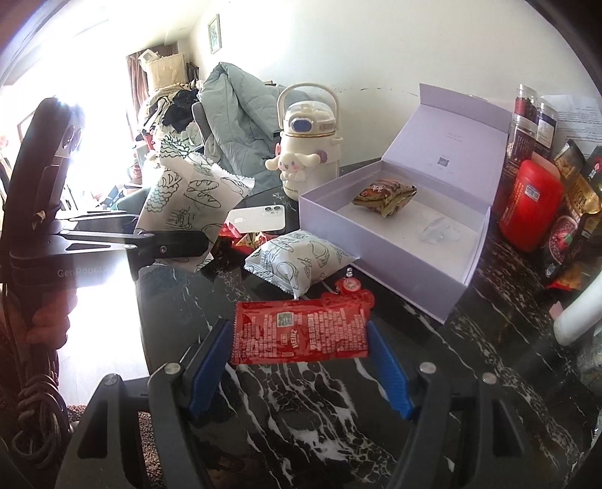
When pixel (243,310) and pixel (368,102) are compared by camera distance, the farther is pixel (368,102).
Measured from the camera, pixel (492,305) is 214 millimetres away.
In the real scene, pixel (142,155) and pixel (337,341) are separated by 2889 millimetres, point to point.
